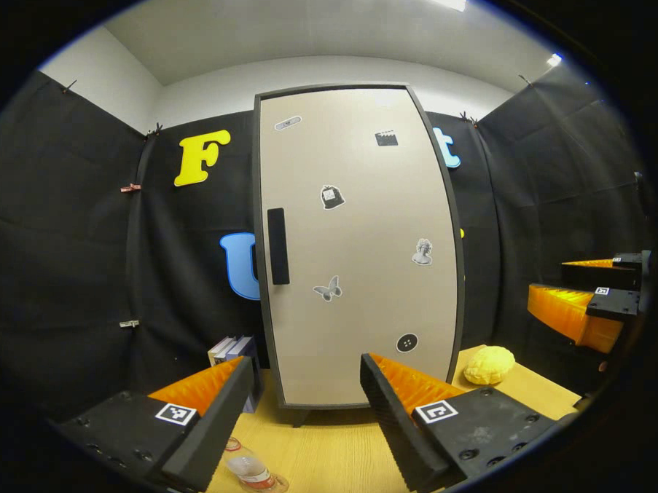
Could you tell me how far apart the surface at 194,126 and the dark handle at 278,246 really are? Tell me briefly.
43.0 in or so.
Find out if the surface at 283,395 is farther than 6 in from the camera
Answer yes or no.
Yes.
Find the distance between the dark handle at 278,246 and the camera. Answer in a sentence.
It's roughly 15.2 in from the lens.
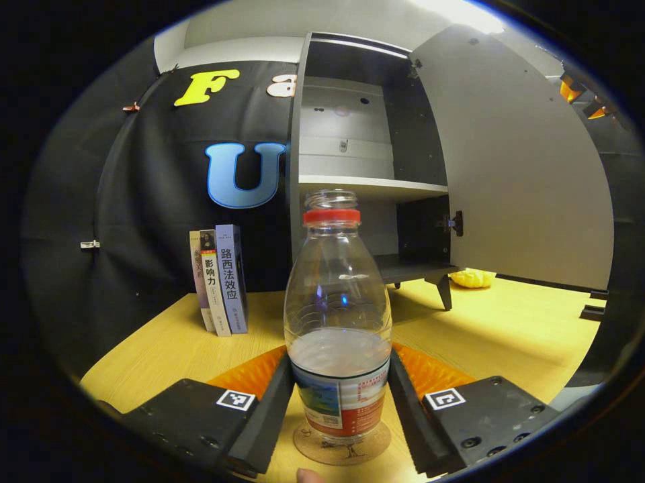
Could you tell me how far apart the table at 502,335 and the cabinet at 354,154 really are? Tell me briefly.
27.3 in or so.
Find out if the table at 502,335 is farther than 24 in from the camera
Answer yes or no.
No.
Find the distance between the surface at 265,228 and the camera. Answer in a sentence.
It's roughly 29.8 in from the lens.
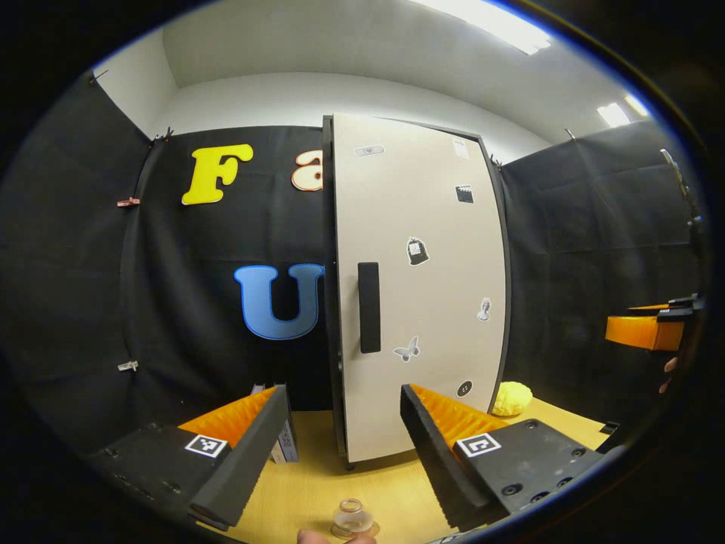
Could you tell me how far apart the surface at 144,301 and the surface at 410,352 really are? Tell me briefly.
37.1 in or so.
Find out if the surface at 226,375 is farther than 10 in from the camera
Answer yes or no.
Yes.
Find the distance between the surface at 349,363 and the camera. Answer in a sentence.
It's roughly 15.5 in from the lens.
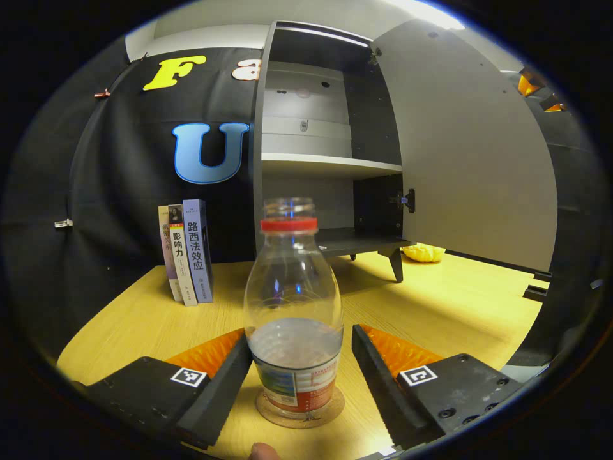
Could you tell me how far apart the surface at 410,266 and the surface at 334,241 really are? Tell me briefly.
13.7 in or so.
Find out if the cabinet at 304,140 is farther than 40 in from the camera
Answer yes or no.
No.
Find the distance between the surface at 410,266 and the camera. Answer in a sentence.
It's roughly 24.7 in from the lens.
